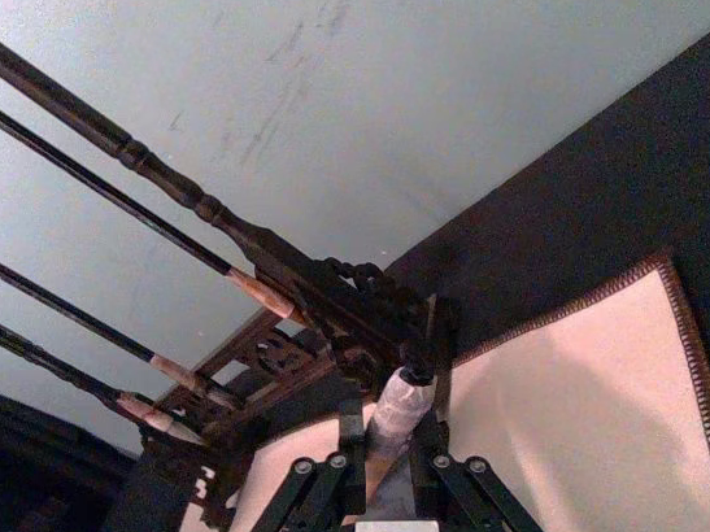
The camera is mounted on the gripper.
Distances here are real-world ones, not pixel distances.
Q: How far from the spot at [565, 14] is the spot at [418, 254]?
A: 0.208 m
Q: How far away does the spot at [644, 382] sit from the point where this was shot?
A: 0.189 m
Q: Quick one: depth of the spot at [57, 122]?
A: 0.443 m
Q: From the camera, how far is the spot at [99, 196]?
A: 0.501 m
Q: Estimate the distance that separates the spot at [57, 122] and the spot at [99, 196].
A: 0.081 m
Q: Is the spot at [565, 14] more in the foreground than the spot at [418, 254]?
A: yes
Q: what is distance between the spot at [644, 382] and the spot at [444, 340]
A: 0.128 m
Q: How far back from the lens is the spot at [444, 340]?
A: 0.305 m
